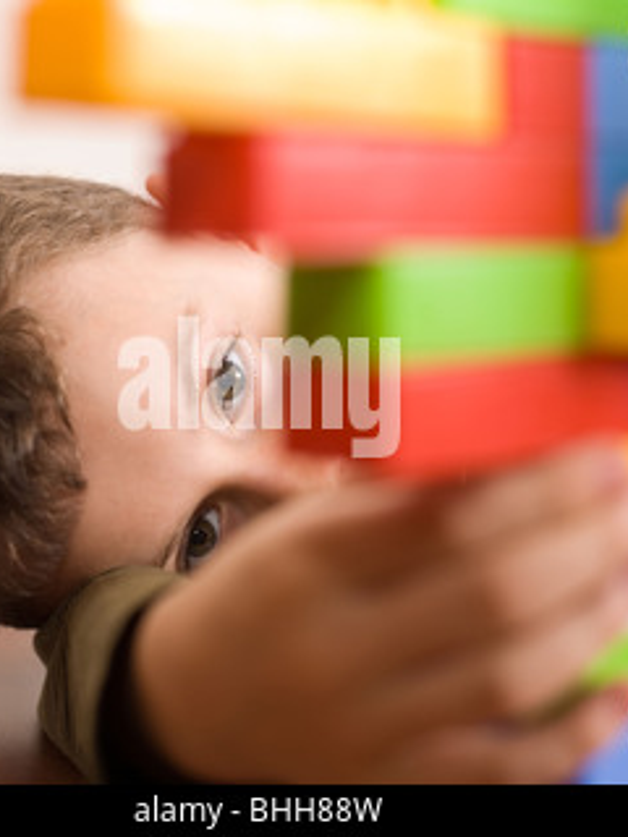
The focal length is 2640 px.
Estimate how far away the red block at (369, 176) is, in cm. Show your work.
Edge pixels: (166, 168), (582, 134)
Real size ≈ 7.5 cm
Size in the image = √((582 − 166)² + (168 − 134)²) = 417 px
Depth = focal length × real size ÷ size in the image = 2640 × 7.5 ÷ 417 = 47.5 cm
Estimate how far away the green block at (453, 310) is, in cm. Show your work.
Edge pixels: (290, 309), (581, 300)
Real size ≈ 5.3 cm
Size in the image = √((581 − 290)² + (309 − 300)²) = 291 px
Depth = focal length × real size ÷ size in the image = 2640 × 5.3 ÷ 291 = 48.1 cm
